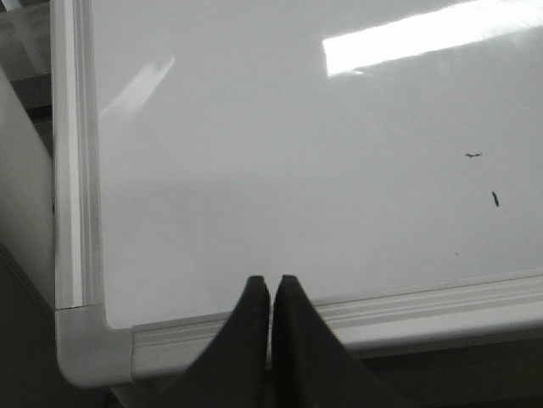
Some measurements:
**Question:** What's the as-the-crow-flies distance from the spot at pixel (x=73, y=254) to the spot at pixel (x=101, y=167), in cm?
**Answer:** 3.9 centimetres.

**Question:** How far away from the viewer does the spot at pixel (x=116, y=378) sit, in cm?
**Answer:** 15.8 centimetres.

**Question:** Please report the distance between the lens and the spot at pixel (x=174, y=174). Give it in cm.
**Answer:** 18.5 centimetres.

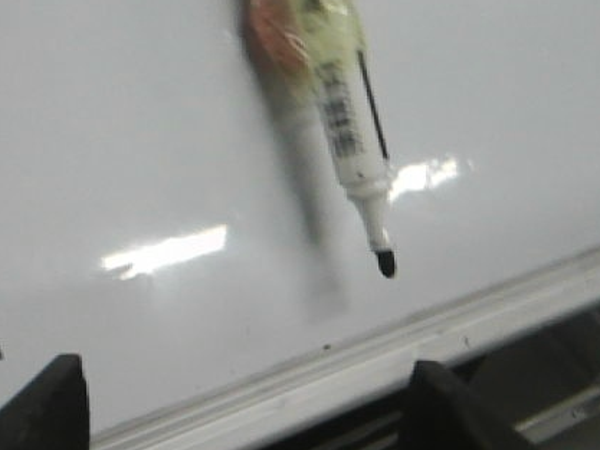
**Question:** What's the as-the-crow-flies distance from the spot at pixel (x=287, y=148) to the spot at pixel (x=573, y=151), in cm?
**Answer:** 11.6 centimetres.

**Question:** How far away from the viewer does the spot at pixel (x=553, y=199) sit, in cm?
**Answer:** 25.9 centimetres.

**Question:** Please report the distance between the lens and the spot at pixel (x=289, y=365). Give it in cm.
**Answer:** 20.9 centimetres.

